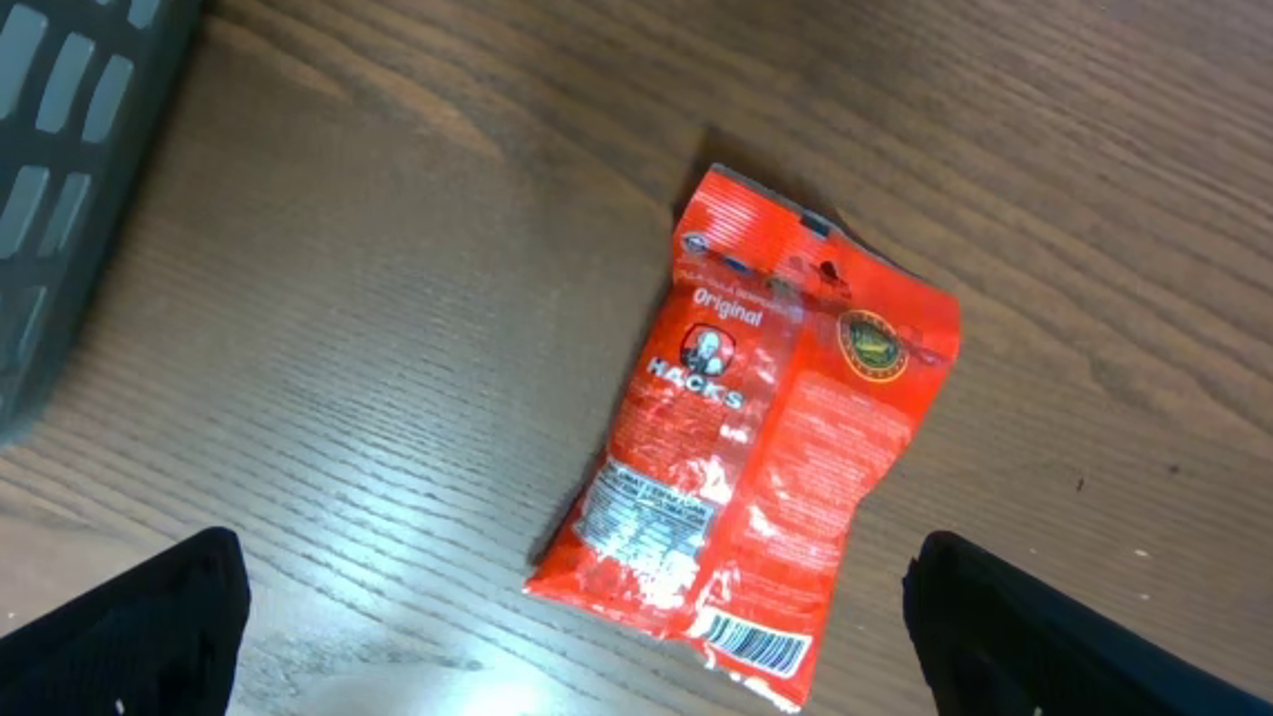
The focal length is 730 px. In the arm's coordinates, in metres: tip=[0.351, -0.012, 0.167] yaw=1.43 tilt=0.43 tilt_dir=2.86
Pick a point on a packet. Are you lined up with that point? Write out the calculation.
Packet: at (801, 344)
Going straight down, the gripper lands at: (537, 389)
Gap right in the picture ~ 0.088 m
Gap up in the picture ~ 0.021 m
Picture right, in the arm's axes = (cos(yaw), sin(yaw)) = (cos(1.43), sin(1.43)) = (0.140, 0.990)
Picture up, in the arm's axes = (-sin(yaw), cos(yaw)) = (-0.990, 0.140)
Move = gap right * picture right + gap up * picture up = 0.088 * (0.140, 0.990) + 0.021 * (-0.990, 0.140) = (-0.008, 0.090) m
Target = tip + move = (0.351, -0.012) + (-0.008, 0.090) = (0.343, 0.078) m
Length of the move = sqrt((-0.008)**2 + 0.090**2) = 0.090 m
Lined up (within 0.02 m)? 0.090 >= 0.02, so no
